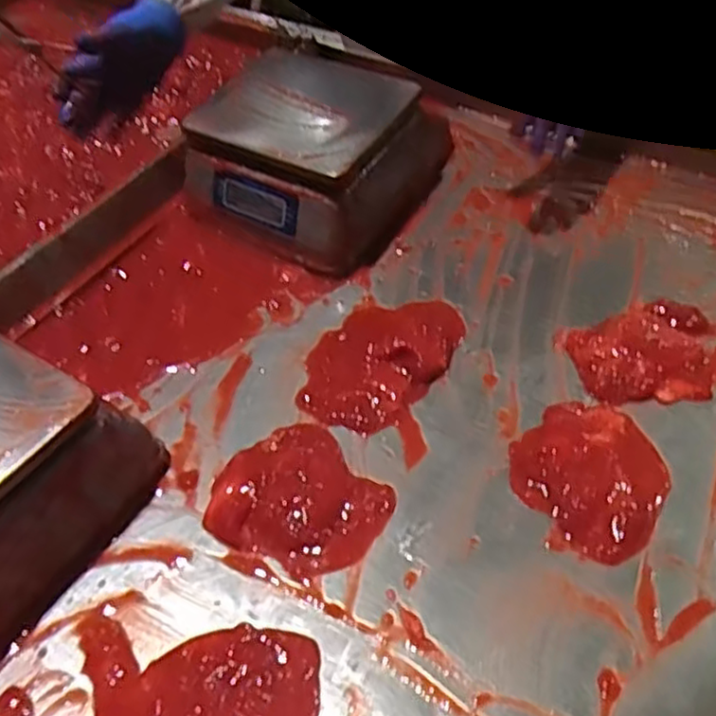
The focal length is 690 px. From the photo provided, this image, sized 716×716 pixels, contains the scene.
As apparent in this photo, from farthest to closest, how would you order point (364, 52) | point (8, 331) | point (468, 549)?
point (364, 52), point (8, 331), point (468, 549)

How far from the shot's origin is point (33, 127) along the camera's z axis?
0.991m

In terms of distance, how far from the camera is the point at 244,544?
58.1 centimetres

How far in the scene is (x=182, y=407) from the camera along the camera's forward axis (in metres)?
0.694

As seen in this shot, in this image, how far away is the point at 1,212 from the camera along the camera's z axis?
876 millimetres

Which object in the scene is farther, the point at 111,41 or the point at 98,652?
the point at 111,41

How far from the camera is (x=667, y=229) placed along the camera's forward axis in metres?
0.791

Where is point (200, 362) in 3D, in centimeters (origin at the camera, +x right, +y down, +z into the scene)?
(-16.6, 0.4, 73.3)

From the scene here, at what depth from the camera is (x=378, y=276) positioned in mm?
798

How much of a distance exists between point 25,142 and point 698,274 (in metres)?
0.890

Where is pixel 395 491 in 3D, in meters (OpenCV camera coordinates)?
(0.033, 0.118, 0.616)

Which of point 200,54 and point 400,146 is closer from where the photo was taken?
point 400,146

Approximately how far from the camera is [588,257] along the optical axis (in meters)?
0.776

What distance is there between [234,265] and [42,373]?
0.296 m

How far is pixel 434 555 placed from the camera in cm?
57.7

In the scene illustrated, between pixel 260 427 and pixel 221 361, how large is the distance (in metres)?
0.104

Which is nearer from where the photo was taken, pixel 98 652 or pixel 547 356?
pixel 98 652

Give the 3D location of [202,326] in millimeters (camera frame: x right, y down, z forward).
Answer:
(-171, -35, 763)

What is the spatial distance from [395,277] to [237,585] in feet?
1.269

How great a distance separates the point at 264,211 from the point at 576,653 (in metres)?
0.551

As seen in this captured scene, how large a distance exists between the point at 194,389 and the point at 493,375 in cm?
30.3

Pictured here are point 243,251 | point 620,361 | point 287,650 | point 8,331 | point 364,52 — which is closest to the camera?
point 287,650

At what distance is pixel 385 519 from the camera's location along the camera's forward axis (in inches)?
23.46
